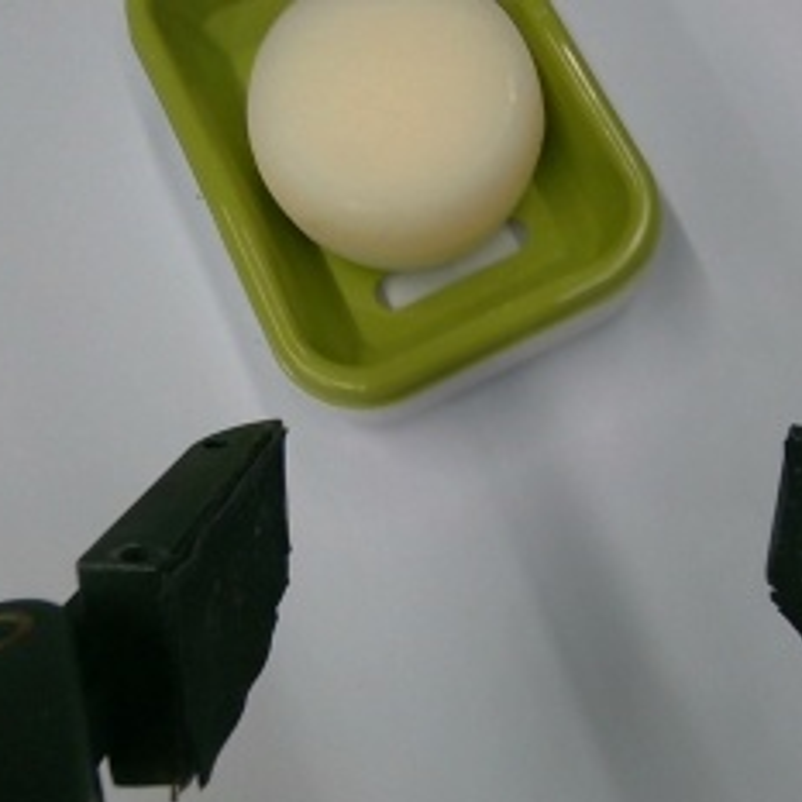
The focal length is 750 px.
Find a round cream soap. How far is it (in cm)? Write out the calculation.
Position in the image: (394, 80)
Endpoints: (249, 134), (542, 134)
Span in the image = 542 - 249 = 293 px
Physical span ≈ 6.5 cm
Depth = focal length · physical span / span in the image = 750 · 6.5 / 293 = 16.6 cm
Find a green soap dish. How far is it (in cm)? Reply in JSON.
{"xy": [314, 304], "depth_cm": 17.9}
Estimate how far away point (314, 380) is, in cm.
16.1
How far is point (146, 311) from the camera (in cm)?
20.5
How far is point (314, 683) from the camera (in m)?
0.186
